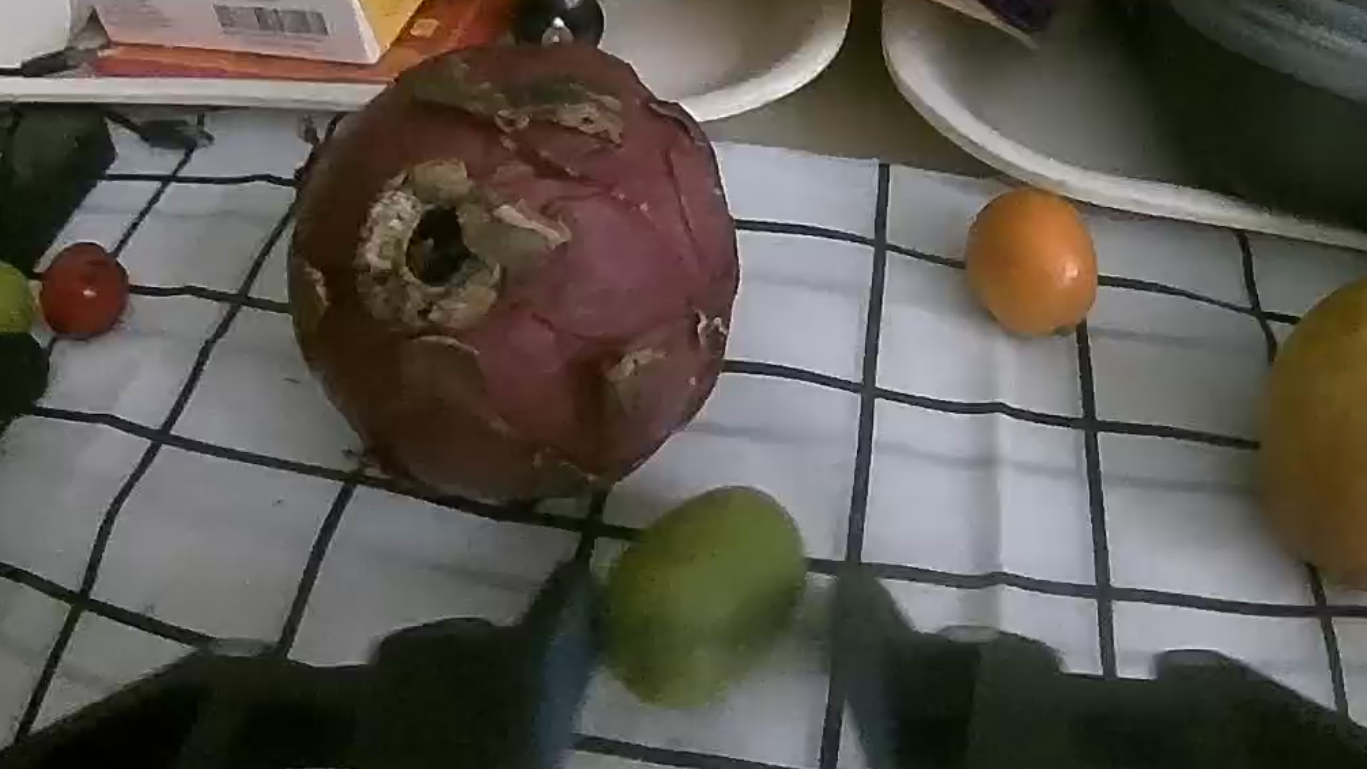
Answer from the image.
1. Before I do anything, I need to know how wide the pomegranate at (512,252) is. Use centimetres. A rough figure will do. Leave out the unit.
7
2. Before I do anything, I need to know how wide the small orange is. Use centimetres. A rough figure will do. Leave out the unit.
3
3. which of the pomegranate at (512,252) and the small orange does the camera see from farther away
small orange
